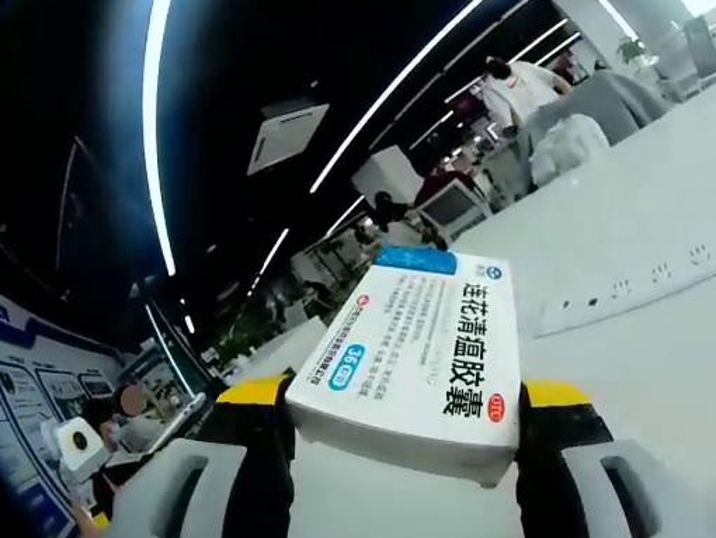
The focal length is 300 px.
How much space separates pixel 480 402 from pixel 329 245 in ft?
17.426

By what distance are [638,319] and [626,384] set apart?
0.062 metres

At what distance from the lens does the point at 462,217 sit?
2.043 m

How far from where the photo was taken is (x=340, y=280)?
17.566ft

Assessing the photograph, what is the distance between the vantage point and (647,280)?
0.163m

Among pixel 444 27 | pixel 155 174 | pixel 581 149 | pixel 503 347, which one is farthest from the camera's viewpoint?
pixel 444 27

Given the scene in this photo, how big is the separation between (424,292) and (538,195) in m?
0.704

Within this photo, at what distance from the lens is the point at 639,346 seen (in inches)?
5.19

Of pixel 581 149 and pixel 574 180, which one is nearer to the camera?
pixel 574 180

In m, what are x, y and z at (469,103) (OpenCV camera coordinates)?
(1.091, -1.682, 2.530)

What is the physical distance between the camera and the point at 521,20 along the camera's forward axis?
11.115ft

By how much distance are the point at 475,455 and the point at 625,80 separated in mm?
1136

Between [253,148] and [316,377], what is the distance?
3483 millimetres

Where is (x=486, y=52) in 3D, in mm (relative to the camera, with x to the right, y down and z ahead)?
(2185, -3903, 3953)

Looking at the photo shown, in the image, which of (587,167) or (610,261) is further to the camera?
(587,167)

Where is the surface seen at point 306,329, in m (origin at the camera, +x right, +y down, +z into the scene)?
(-0.354, 0.411, 1.991)

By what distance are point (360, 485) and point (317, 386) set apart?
0.705ft

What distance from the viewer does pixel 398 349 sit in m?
0.110

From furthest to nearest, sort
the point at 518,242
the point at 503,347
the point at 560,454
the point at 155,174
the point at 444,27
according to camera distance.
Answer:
the point at 444,27 > the point at 155,174 > the point at 518,242 > the point at 503,347 > the point at 560,454

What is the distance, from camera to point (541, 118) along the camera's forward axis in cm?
88.1

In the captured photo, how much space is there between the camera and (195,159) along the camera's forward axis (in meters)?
2.691

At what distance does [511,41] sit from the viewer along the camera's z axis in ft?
12.641
